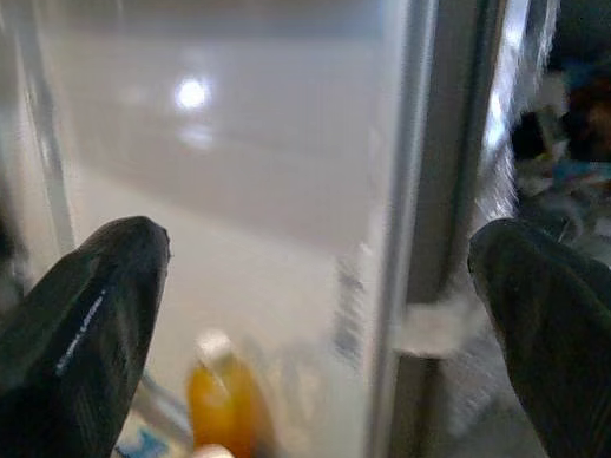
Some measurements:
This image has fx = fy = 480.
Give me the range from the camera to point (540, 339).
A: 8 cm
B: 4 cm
A
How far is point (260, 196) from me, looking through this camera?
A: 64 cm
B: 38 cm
B
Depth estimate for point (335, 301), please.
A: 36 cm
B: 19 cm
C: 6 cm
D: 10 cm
A
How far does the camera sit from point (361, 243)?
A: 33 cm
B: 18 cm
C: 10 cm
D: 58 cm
A
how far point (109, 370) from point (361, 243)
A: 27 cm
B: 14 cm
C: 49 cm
A
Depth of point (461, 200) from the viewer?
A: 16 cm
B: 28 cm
B
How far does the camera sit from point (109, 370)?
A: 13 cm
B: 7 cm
B
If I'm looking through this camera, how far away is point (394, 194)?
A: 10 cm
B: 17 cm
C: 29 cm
C
